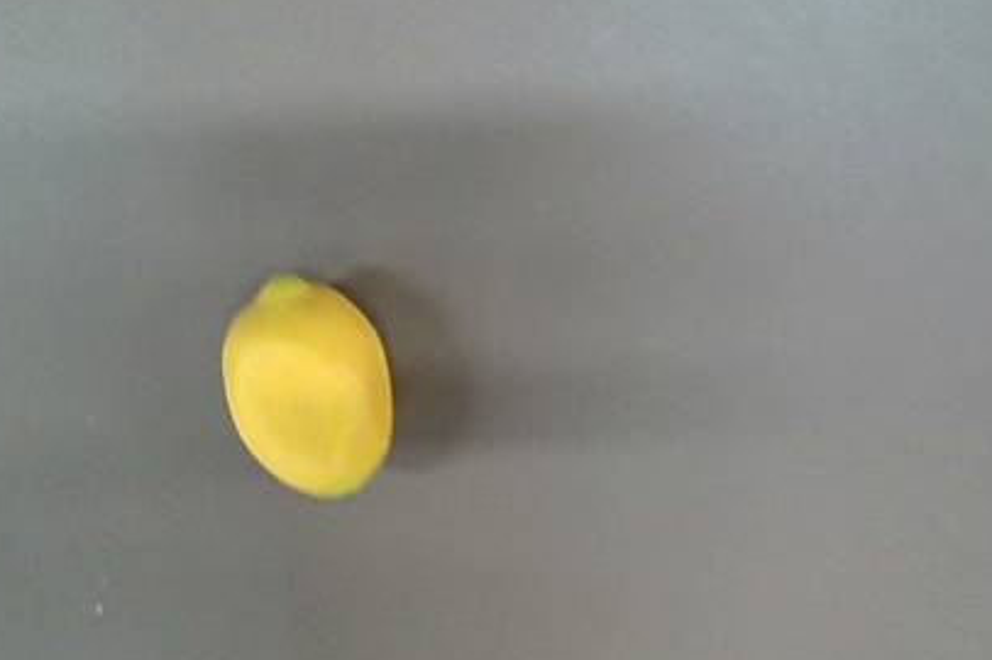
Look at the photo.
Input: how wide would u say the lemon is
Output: about 62 millimeters
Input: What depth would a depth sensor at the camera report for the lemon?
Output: about 360 millimeters
